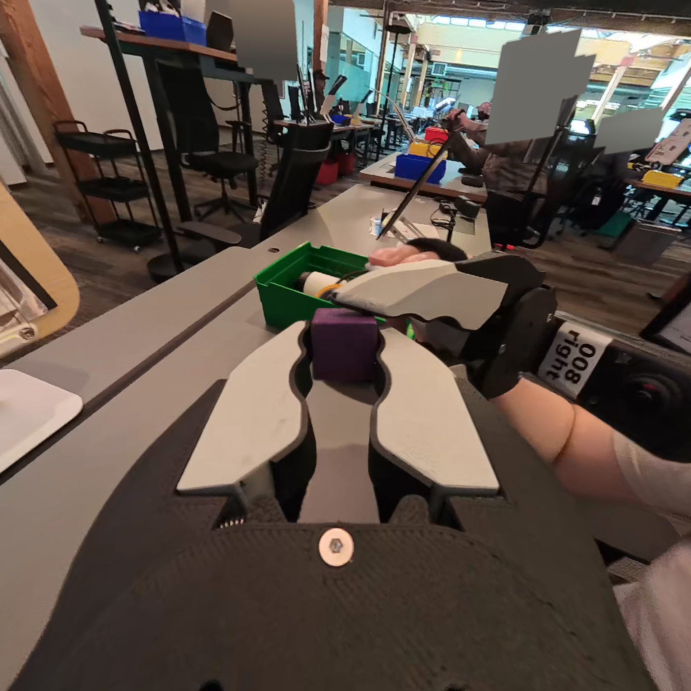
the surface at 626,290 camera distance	105.2 inches
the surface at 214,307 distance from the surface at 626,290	140.2 inches
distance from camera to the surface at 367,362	4.6 inches
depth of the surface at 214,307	23.5 inches
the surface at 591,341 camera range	6.4 inches
